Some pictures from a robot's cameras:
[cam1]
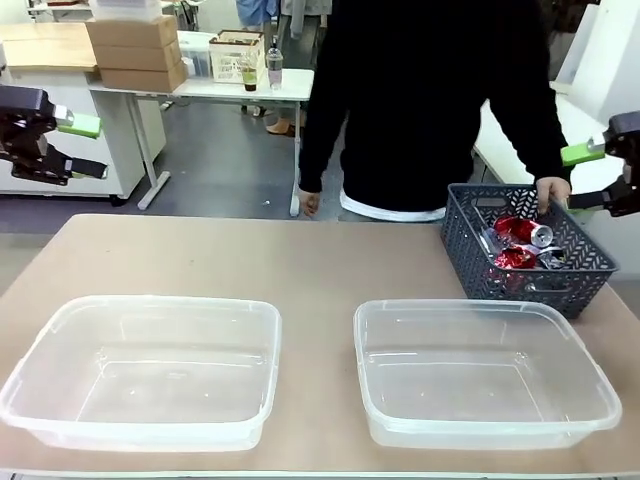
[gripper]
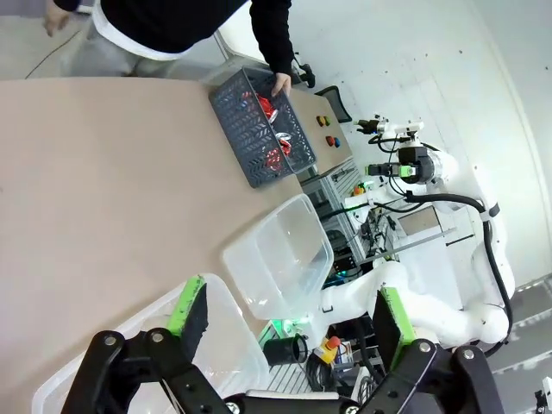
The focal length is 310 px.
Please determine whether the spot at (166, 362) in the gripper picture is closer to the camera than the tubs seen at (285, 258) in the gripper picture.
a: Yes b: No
a: Yes
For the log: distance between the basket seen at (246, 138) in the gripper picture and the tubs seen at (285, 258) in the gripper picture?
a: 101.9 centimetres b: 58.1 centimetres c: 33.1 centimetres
c: 33.1 centimetres
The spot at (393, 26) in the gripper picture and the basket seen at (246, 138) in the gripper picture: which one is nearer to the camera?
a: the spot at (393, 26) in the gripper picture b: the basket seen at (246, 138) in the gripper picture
b: the basket seen at (246, 138) in the gripper picture
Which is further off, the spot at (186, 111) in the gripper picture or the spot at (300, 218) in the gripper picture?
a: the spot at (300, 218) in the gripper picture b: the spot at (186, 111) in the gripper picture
a: the spot at (300, 218) in the gripper picture
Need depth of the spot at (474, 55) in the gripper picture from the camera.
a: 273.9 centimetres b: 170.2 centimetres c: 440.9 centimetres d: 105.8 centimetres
a: 273.9 centimetres
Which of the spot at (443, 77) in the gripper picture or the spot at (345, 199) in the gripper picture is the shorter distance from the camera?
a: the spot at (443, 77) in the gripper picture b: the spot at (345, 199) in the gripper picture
b: the spot at (345, 199) in the gripper picture
